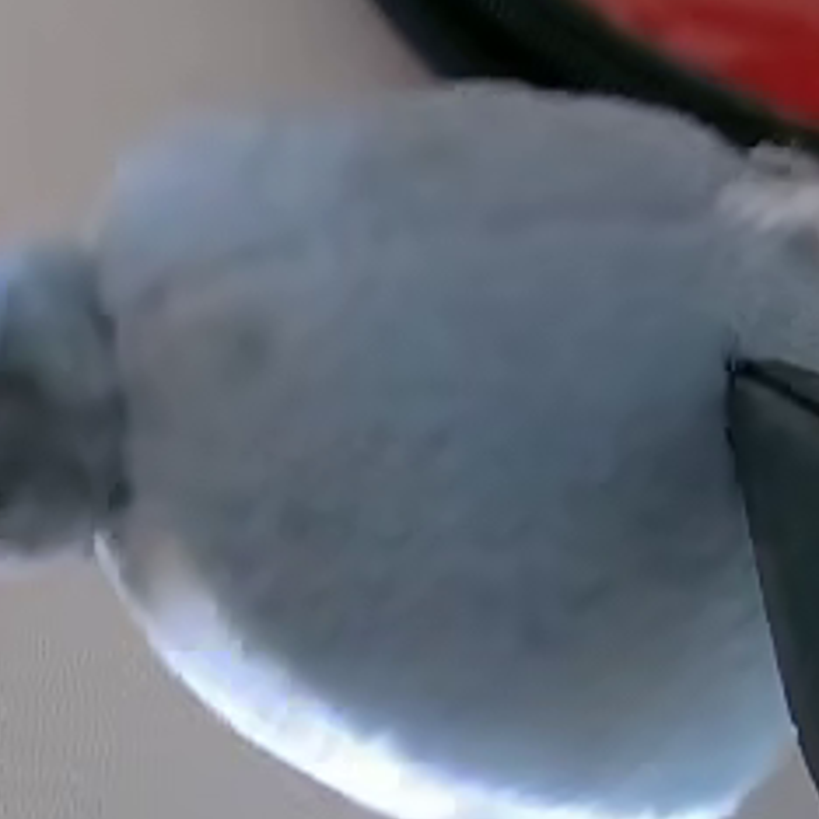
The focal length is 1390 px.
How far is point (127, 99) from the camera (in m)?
0.214
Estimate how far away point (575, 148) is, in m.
0.130
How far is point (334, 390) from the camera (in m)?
0.122
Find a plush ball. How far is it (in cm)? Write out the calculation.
Position in the image: (365, 386)
Edges: (225, 714), (586, 99)
Apparent size = √((586 - 225)² + (714 - 99)²) = 713 px
True size ≈ 6.8 cm
Depth = focal length · true size / apparent size = 1390 · 6.8 / 713 = 13.3 cm
